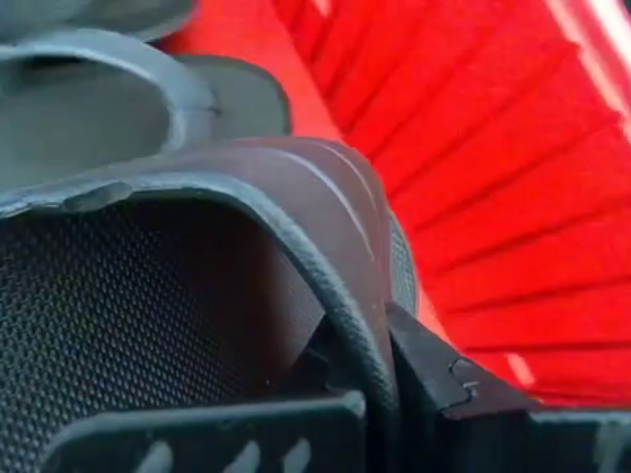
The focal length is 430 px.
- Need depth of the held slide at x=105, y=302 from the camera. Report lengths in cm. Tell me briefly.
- From the lens, the held slide at x=105, y=302 is about 12.2 centimetres away.
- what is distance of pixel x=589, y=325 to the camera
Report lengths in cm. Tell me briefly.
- Measured from the camera, pixel x=589, y=325 is 20.3 centimetres away.
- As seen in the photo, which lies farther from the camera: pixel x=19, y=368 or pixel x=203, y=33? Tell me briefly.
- As for pixel x=19, y=368 and pixel x=203, y=33, the farther away is pixel x=203, y=33.
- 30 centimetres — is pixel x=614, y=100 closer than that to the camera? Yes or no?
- Yes
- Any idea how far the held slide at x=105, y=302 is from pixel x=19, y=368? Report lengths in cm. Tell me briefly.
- Measured point to point, the held slide at x=105, y=302 and pixel x=19, y=368 are 2.5 centimetres apart.
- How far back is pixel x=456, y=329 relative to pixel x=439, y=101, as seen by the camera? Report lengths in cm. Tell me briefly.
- Seen from the camera, pixel x=456, y=329 lies further off than pixel x=439, y=101 by about 6.3 centimetres.
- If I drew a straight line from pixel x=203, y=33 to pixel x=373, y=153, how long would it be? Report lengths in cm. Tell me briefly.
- As the crow flies, pixel x=203, y=33 to pixel x=373, y=153 is 15.5 centimetres.
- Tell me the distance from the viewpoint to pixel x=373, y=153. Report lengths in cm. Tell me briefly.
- The camera is separated from pixel x=373, y=153 by 29.8 centimetres.
